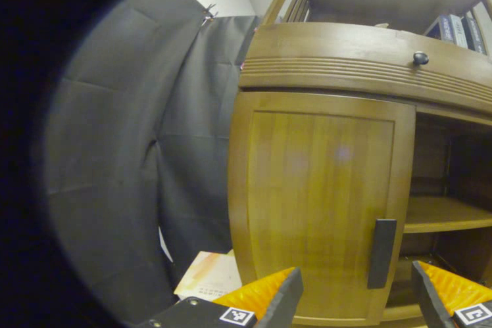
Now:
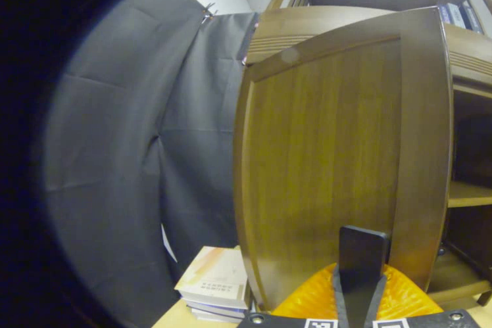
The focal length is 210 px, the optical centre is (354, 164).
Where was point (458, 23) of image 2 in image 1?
[459, 37]
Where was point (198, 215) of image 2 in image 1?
[195, 220]
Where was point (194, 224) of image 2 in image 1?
[191, 228]
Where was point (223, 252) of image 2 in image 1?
[219, 258]
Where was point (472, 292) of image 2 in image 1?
hidden
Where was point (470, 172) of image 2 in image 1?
[461, 189]
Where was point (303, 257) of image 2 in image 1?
hidden
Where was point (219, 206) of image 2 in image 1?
[215, 211]
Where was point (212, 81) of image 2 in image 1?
[210, 87]
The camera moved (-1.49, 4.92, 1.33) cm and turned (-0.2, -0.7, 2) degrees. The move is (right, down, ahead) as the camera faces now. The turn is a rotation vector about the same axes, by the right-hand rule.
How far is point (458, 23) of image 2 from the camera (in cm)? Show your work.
In image 1: (459, 37)
Lens distortion: too large to triangulate
Depth ≈ 44.0 cm
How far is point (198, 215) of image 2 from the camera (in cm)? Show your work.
In image 1: (195, 220)
Lens distortion: too large to triangulate
Depth ≈ 70.9 cm
